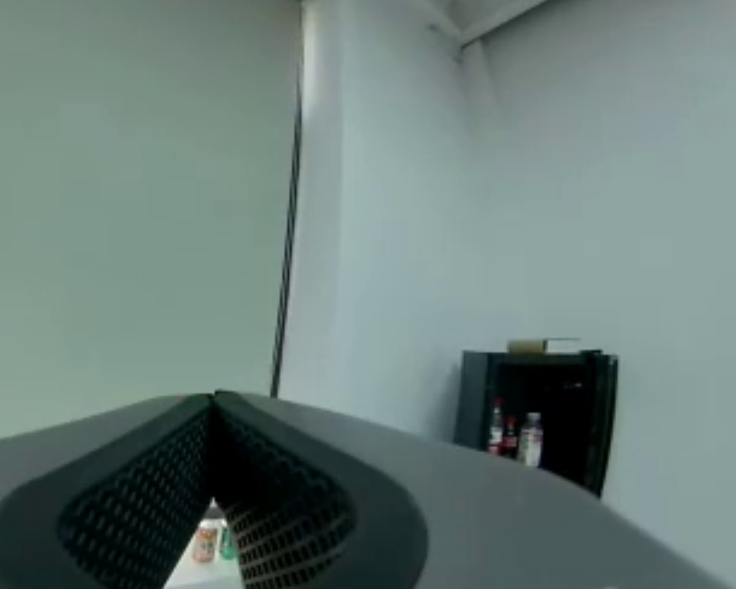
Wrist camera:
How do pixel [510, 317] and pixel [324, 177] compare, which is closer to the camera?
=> It looks like pixel [324, 177] is nearer.
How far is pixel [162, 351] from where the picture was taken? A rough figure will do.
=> About 0.9 metres from the camera.
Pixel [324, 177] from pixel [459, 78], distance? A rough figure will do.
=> Just about 1.3 metres.
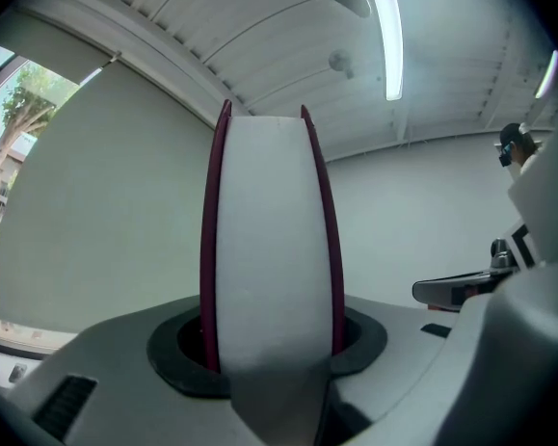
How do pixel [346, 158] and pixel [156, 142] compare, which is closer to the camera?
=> It looks like pixel [156, 142] is nearer.
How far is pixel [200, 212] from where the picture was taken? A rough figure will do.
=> About 1.2 metres from the camera.
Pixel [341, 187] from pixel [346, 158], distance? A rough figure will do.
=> Just about 0.6 metres.
